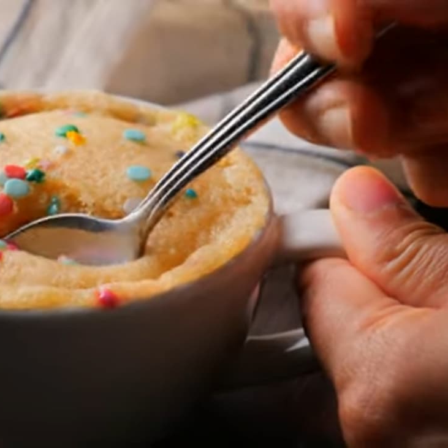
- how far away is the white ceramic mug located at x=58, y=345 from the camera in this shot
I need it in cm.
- I'd estimate 31.2 cm.
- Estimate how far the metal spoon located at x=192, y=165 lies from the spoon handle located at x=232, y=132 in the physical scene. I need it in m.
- About 0.013 m, straight-line.
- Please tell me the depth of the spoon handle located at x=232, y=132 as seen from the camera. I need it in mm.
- 345 mm from the camera.
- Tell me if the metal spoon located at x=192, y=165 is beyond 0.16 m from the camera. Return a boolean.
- true
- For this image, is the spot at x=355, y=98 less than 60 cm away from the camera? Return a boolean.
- true
